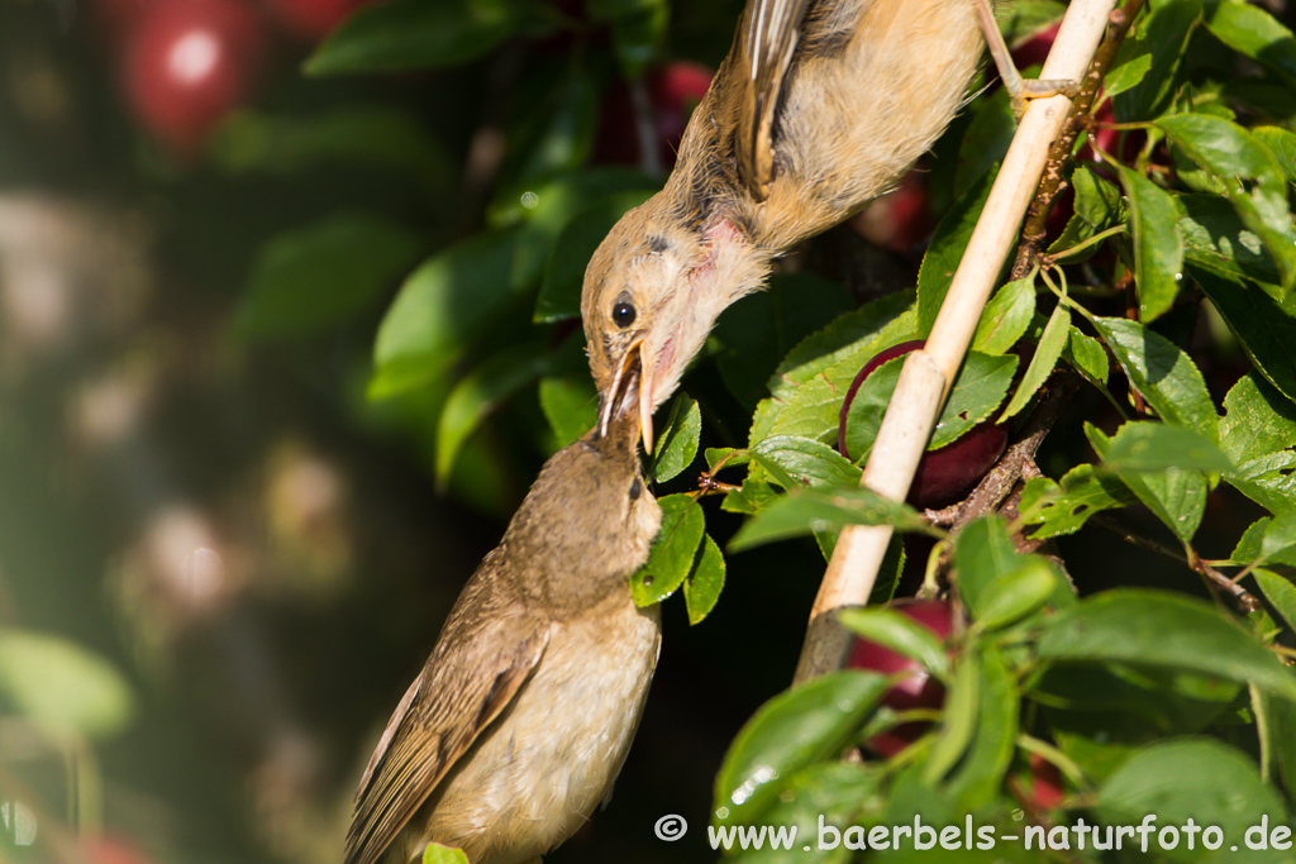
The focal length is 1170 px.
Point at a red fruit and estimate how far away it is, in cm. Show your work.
Position in the image: (939, 463)
Endpoints: (856, 376), (976, 483)
Span in the image = √((976 − 856)² + (483 − 376)²) = 161 px
Actual span ≈ 2.8 cm
Depth = focal length × actual span ÷ span in the image = 1170 × 2.8 ÷ 161 = 20.3 cm
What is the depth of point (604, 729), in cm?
23.7
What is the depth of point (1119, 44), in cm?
20.4
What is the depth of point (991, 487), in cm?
20.7
